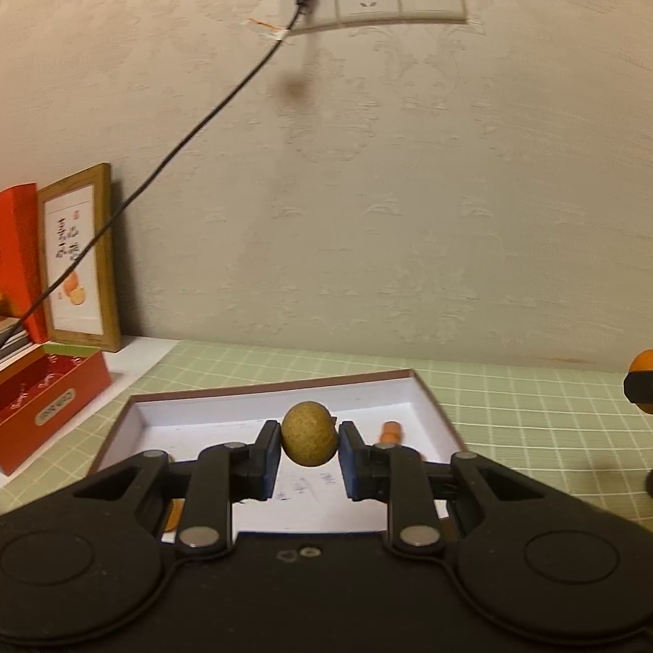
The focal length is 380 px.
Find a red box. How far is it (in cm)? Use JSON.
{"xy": [11, 434], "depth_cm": 32.6}
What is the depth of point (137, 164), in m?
0.558
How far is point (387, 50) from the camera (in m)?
0.381
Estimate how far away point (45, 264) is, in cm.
65.4
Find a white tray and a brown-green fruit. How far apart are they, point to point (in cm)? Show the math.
White tray: at (176, 422), depth: about 40.9 cm
Brown-green fruit: at (307, 427), depth: about 14.0 cm
Gap across the image: about 16.8 cm
Depth gap = 40.9 - 14.0 = 26.9 cm
Distance = sqrt(gap across the image^2 + depth gap^2) = sqrt(16.8^2 + 26.9^2) = 31.7 cm
